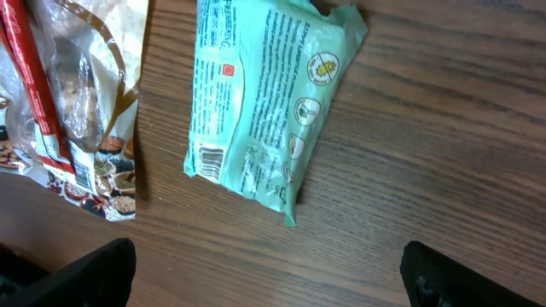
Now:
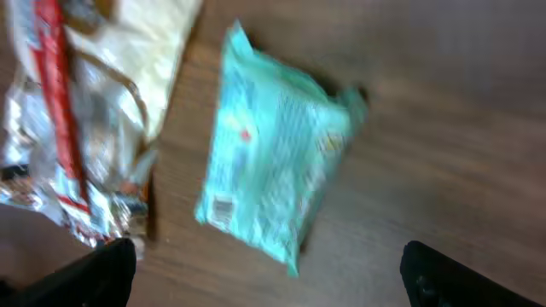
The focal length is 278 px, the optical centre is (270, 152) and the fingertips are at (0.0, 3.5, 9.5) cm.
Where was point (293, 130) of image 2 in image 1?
[280, 56]
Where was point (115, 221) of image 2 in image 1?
[101, 178]
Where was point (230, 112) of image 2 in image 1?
[208, 40]
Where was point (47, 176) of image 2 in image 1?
[25, 136]
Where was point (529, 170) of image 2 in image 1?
out of view
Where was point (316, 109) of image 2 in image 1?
[306, 25]
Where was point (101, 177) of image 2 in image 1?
[79, 133]
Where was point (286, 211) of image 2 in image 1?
[277, 153]
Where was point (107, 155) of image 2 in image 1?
[84, 108]
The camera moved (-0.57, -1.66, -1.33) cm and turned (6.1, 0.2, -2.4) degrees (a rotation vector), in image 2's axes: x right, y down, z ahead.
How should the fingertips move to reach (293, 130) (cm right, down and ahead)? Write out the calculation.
Same point in image 1: (280, 56)
Lens distortion: small
Without the rotation = (280, 56) rotated by (-6.1, -0.2, 2.4) degrees = (282, 89)
Disparity in y = 89 - 130 = -41 px
Pixels from centre = 89 - 152 = -63 px
Depth = (focal length · move down - pixels from centre · move ahead) / disparity = (278 · (-1.66) - (-63) · (-1.33)) / (-41) = (-461.48 - 83.79) / (-41) = -545.27 / (-41) = 13.3 cm
Right of the camera = (x - centre x) · depth / focal length = (293 - 270) · 13.3 / 278 = 1.1 cm
Down from the camera = (y - centre y) · depth / focal length = (130 - 152) · 13.3 / 278 = -1.1 cm
From the fingertips = (right, down, depth) - fingertips = (1.1, -1.1, 13.3) - (0.0, 3.5, 9.5) = (1.1, -4.6, 3.8) cm
Between the fingers? no
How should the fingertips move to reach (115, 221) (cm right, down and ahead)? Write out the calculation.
Same point in image 1: (101, 178)
Lens distortion: small
Without the rotation = (101, 178) rotated by (-6.1, -0.2, 2.4) degrees = (96, 201)
Disparity in y = 201 - 221 = -20 px
Pixels from centre = 201 - 152 = 49 px
Depth = (focal length · move down - pixels from centre · move ahead) / disparity = (278 · (-1.66) - 49 · (-1.33)) / (-20) = (-461.48 - (-65.17)) / (-20) = -396.31 / (-20) = 19.8 cm
Right of the camera ≈ -11.2 cm
Down from the camera ≈ 5.0 cm
From the fingertips = (right, down, depth) - fingertips = (-11.2, 5.0, 19.8) - (0.0, 3.5, 9.5) = (-11.2, 1.5, 10.3) cm
Between the fingers? no
